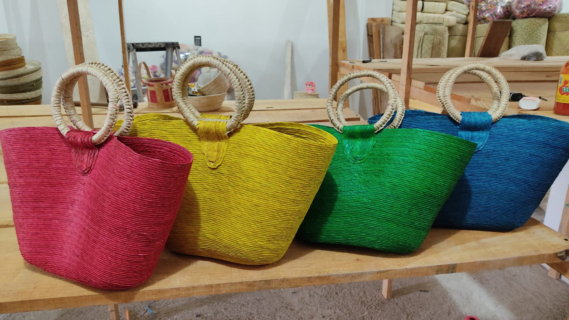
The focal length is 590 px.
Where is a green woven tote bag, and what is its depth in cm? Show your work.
Position in the image: (382, 178)
Edges: (345, 244), (403, 103)
Span in the image = √((403 - 345)² + (244 - 103)²) = 152 px
True span ≈ 37.9 cm
Distance = focal length · true span / span in the image = 590 · 37.9 / 152 = 147.1 cm
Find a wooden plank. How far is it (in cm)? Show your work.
Position in the image: (494, 38)
Edges: (483, 56), (505, 20)
Span in the image = √((505 - 483)² + (56 - 20)²) = 42 px
True span ≈ 24.8 cm
Distance = focal length · true span / span in the image = 590 · 24.8 / 42 = 348.4 cm
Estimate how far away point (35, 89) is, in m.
3.76
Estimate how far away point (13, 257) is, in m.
1.46
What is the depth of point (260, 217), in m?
1.38
